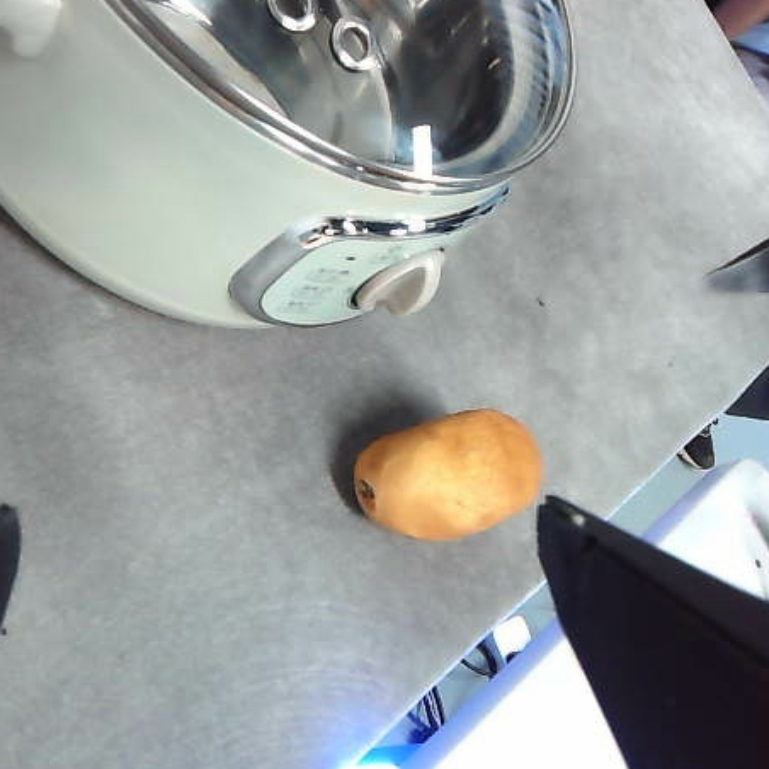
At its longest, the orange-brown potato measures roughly 3 inches.
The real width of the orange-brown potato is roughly 2 inches.
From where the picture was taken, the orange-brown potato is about 13 inches away.
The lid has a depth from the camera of 15 inches.
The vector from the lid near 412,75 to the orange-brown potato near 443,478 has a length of 8 inches.
